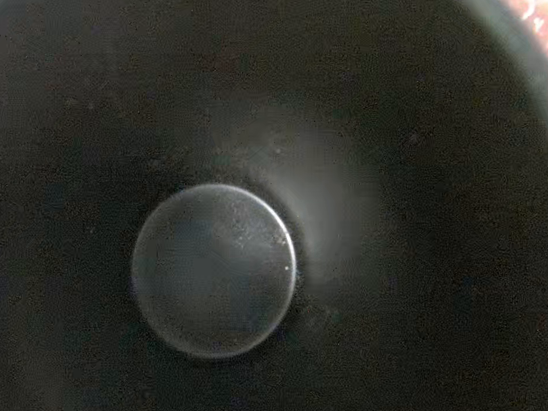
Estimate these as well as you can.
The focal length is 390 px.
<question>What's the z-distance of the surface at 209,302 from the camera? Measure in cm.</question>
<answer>Approx. 13 centimetres.</answer>
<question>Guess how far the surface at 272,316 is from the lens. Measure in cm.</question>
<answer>Approx. 14 centimetres.</answer>
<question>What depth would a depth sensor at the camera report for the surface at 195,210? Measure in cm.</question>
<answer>Approx. 13 centimetres.</answer>
